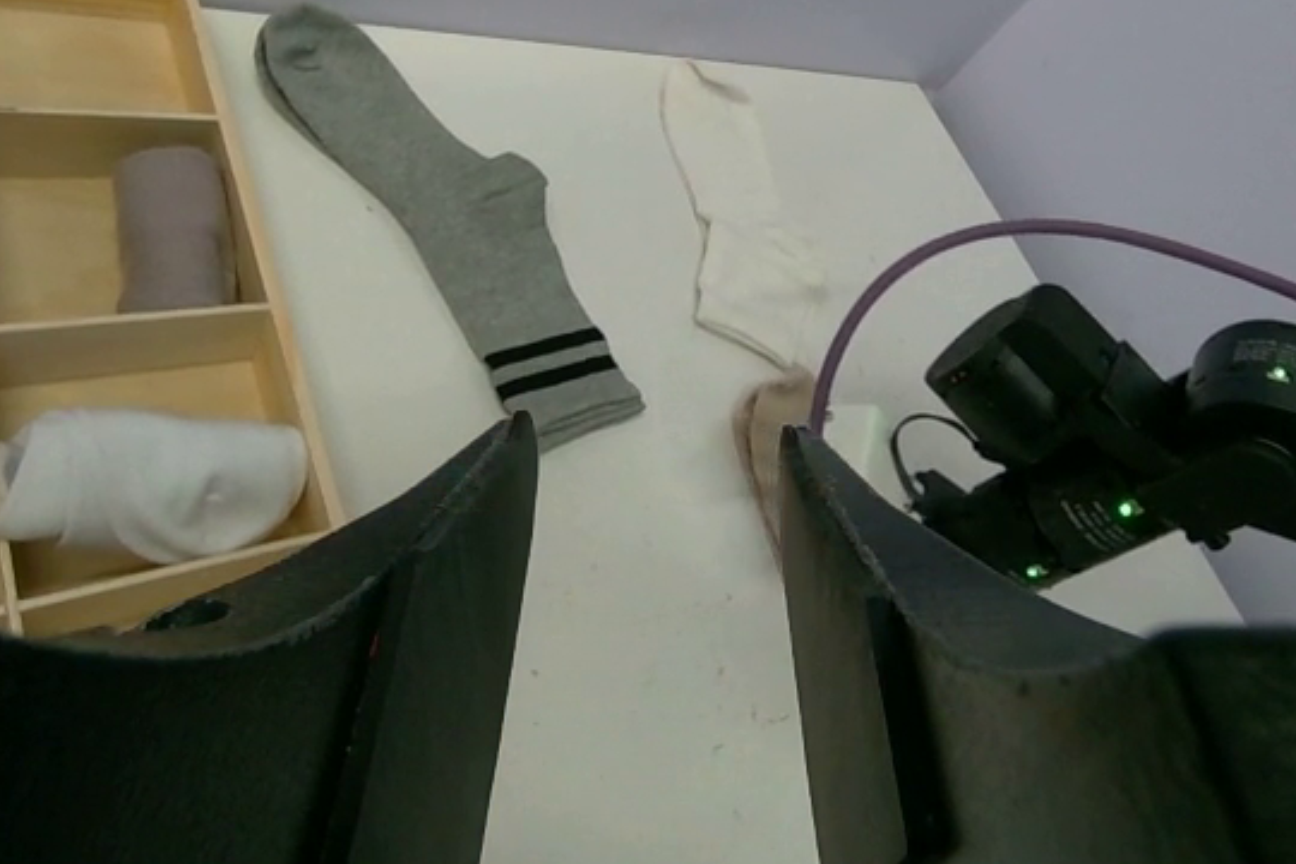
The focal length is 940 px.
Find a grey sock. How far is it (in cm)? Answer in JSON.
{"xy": [469, 205], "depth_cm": 55.7}
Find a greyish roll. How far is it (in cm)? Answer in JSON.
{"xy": [171, 198], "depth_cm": 41.9}
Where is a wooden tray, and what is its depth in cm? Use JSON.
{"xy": [68, 58], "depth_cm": 48.0}
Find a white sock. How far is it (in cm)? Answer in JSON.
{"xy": [762, 274], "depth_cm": 66.5}
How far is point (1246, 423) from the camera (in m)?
0.341
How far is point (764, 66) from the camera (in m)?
0.821
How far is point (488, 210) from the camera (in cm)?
56.0
